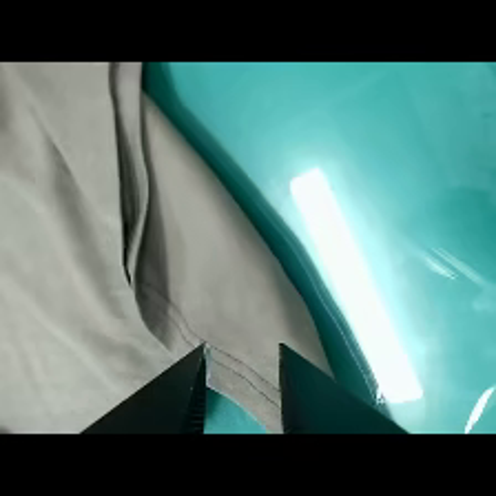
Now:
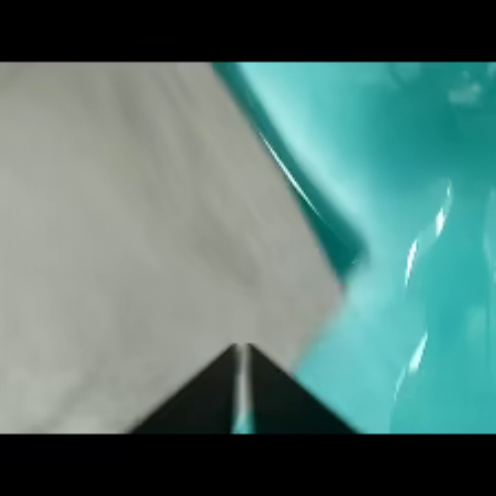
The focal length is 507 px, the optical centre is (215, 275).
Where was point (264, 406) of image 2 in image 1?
on the gripper
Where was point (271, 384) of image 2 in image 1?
on the gripper
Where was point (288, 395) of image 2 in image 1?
on the gripper
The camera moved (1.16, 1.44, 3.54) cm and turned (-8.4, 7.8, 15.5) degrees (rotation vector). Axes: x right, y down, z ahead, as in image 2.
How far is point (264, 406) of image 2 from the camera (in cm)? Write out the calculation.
Same point in image 1: it moves with the camera, so can't triangulate
Depth ~ 12.1 cm
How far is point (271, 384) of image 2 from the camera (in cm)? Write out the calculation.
Same point in image 1: it moves with the camera, so can't triangulate
Depth ~ 13.2 cm
